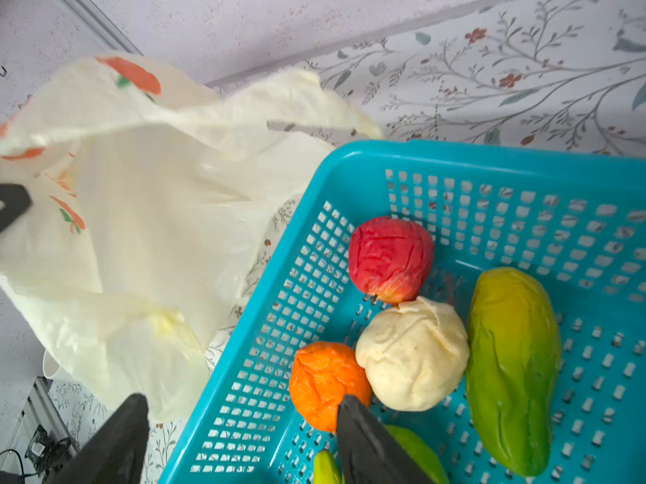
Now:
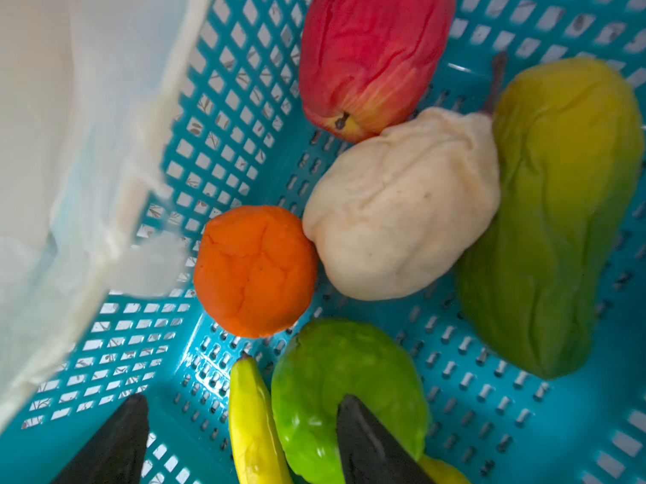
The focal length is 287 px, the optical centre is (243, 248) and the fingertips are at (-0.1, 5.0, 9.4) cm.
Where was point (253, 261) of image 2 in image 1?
[326, 378]
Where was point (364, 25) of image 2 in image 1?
[377, 254]
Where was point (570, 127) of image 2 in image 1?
[502, 312]
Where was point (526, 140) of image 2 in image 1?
[481, 316]
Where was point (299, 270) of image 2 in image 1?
[355, 385]
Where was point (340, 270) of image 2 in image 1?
[378, 388]
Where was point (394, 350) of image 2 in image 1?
[422, 447]
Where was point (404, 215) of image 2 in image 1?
[405, 358]
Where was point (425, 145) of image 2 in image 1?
[415, 319]
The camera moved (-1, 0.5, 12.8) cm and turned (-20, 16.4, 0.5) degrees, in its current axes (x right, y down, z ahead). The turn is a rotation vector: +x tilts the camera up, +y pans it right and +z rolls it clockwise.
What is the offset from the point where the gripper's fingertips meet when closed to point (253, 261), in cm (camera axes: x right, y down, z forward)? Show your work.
In image 1: (326, 378)
Lens distortion: small, but non-square pixels can throw off triangulation
Estimated depth ≈ 14.4 cm
Right of the camera = (x - centre x) * depth / focal length = (253 - 243) * 14.4 / 287 = 0.5 cm
Down from the camera = (y - centre y) * depth / focal length = (261 - 248) * 14.4 / 287 = 0.7 cm
From the fingertips = (right, down, depth) - fingertips = (0.5, 0.7, 14.4) - (-0.1, 5.0, 9.4) = (0.6, -4.3, 5.0) cm
Would the fingertips close on that exact spot? no
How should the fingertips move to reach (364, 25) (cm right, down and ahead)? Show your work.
In image 1: (377, 254)
Lens distortion: small, but non-square pixels can throw off triangulation
Estimated depth ≈ 12.0 cm
Right of the camera ≈ 5.1 cm
Down from the camera ≈ -8.8 cm
From the fingertips = (right, down, depth) - fingertips = (5.1, -8.8, 12.0) - (-0.1, 5.0, 9.4) = (5.2, -13.8, 2.6) cm
Would the fingertips close on that exact spot? no
